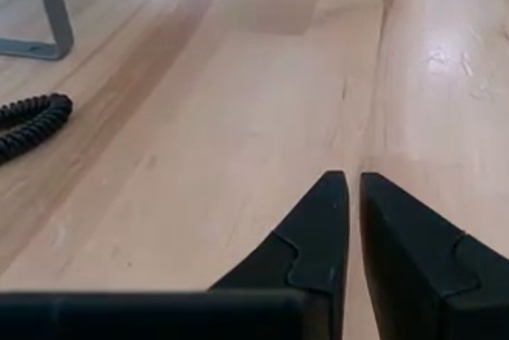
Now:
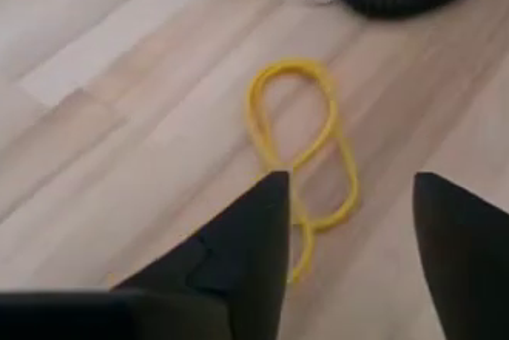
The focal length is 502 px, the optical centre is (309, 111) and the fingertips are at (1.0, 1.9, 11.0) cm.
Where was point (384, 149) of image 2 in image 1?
out of view
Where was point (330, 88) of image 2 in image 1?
out of view
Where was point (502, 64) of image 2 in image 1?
[79, 183]
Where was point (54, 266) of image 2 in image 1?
out of view
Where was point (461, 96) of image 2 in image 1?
[36, 220]
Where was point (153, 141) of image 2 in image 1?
out of view
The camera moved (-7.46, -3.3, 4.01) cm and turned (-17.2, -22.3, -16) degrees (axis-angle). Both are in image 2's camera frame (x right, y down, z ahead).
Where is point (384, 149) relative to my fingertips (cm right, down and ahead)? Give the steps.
In image 1: out of view, so can't triangulate
Depth by eye ≈ 15.8 cm
Right of the camera = (x − centre x) × depth / focal length = (384 − 309) × 15.8 / 502 = 2.4 cm
Down from the camera = (y − centre y) × depth / focal length = (149 − 111) × 15.8 / 502 = 1.2 cm
From the fingertips = (right, down, depth) − fingertips = (2.4, 1.2, 15.8) − (1.0, 1.9, 11.0) = (1.4, -0.7, 4.8) cm
Is that point where the fingertips would close? no
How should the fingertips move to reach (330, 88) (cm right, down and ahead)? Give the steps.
In image 1: out of view, so can't triangulate
Depth by eye ≈ 17.2 cm
Right of the camera = (x − centre x) × depth / focal length = (330 − 309) × 17.2 / 502 = 0.7 cm
Down from the camera = (y − centre y) × depth / focal length = (88 − 111) × 17.2 / 502 = -0.8 cm
From the fingertips = (right, down, depth) − fingertips = (0.7, -0.8, 17.2) − (1.0, 1.9, 11.0) = (-0.3, -2.7, 6.2) cm
Is that point where the fingertips would close? no
